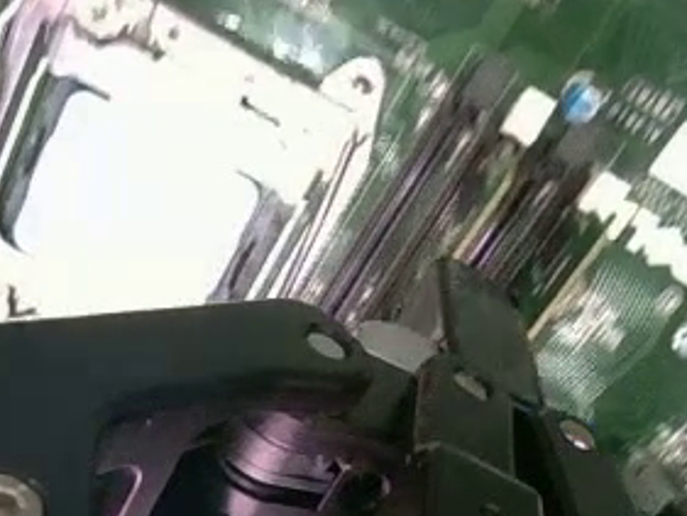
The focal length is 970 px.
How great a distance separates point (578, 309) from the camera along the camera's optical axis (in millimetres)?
216

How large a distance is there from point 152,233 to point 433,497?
0.430 ft

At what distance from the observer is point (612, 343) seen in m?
0.218

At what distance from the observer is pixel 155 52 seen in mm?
198

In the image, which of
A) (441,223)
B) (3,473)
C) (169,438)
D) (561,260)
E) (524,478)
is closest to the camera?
(3,473)

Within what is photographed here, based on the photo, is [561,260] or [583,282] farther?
[583,282]

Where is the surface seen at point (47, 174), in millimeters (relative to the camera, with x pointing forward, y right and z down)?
(208, -61, -17)

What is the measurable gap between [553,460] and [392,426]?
0.074 feet

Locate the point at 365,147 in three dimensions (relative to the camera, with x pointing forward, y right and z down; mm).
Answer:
(205, 5, -22)

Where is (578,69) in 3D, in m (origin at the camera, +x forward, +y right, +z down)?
(0.196, 0.047, -0.037)

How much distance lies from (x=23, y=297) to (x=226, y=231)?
0.048 metres

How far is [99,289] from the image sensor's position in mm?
218

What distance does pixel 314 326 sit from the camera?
0.415ft

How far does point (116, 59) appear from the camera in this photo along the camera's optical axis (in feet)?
0.647

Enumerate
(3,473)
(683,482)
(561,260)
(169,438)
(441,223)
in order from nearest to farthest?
(3,473) < (169,438) < (561,260) < (441,223) < (683,482)

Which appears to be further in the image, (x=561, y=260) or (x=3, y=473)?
(x=561, y=260)

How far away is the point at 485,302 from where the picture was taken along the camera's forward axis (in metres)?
0.163

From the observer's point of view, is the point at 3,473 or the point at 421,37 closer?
the point at 3,473

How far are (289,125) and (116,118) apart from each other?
1.37 inches

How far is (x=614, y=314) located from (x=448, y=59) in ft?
0.222

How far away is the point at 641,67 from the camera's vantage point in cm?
19.4

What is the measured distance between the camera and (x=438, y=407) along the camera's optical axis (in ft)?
0.403
